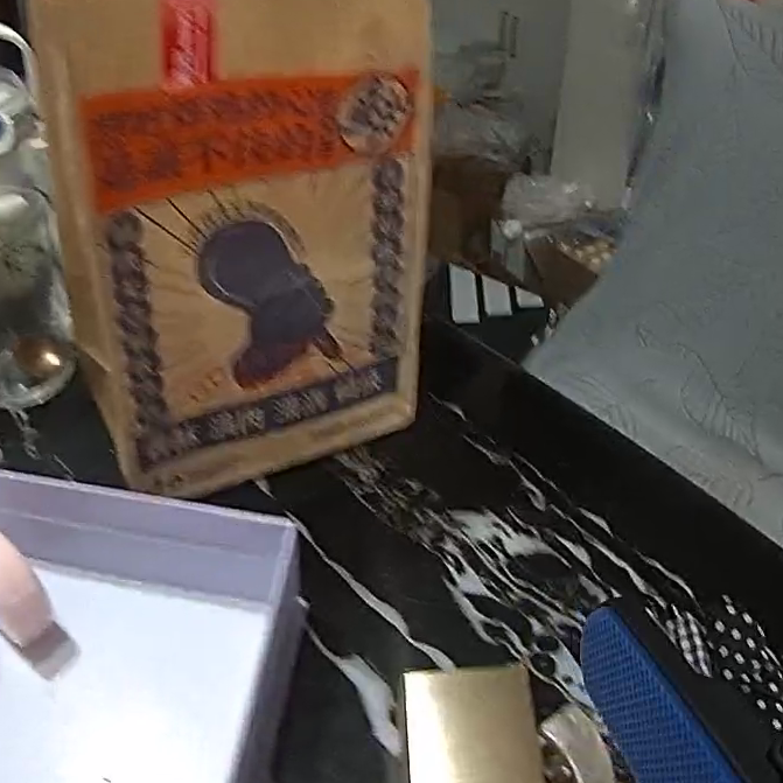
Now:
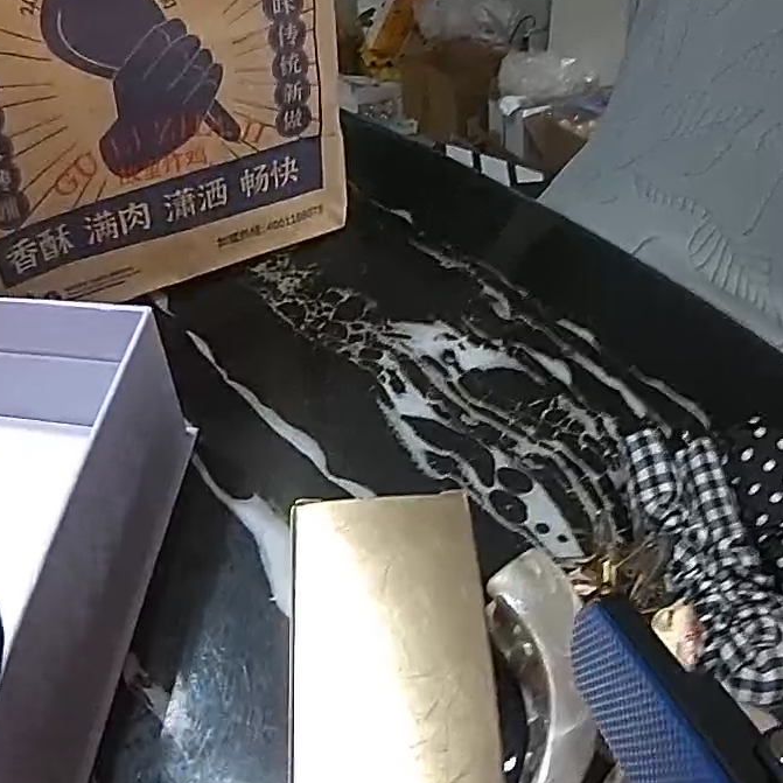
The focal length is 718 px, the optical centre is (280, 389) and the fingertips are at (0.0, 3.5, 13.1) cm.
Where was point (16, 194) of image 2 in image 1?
[160, 399]
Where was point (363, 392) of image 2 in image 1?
[432, 571]
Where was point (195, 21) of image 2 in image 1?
[317, 265]
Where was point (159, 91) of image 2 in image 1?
[284, 323]
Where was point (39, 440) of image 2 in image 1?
[188, 611]
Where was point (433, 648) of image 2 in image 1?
[503, 775]
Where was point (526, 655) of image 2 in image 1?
[564, 775]
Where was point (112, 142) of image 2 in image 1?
[242, 363]
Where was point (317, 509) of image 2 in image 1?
[417, 679]
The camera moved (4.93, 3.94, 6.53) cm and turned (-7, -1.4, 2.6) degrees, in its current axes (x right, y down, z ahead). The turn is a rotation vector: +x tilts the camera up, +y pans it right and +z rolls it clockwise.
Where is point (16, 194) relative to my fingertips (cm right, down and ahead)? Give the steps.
Same point in image 1: (160, 399)
Lens distortion: too large to triangulate
Depth ~ 23.7 cm
Right of the camera ~ -9.4 cm
Down from the camera ~ -7.0 cm
From the fingertips = (right, down, depth) - fingertips = (-9.4, -7.0, 23.7) - (0.0, 3.5, 13.1) = (-9.4, -10.5, 10.6) cm
Between the fingers? no
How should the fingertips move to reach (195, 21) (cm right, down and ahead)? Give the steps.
Same point in image 1: (317, 265)
Lens distortion: too large to triangulate
Depth ~ 22.6 cm
Right of the camera ~ -3.0 cm
Down from the camera ~ -12.9 cm
From the fingertips = (right, down, depth) - fingertips = (-3.0, -12.9, 22.6) - (0.0, 3.5, 13.1) = (-3.0, -16.4, 9.5) cm
Between the fingers? no
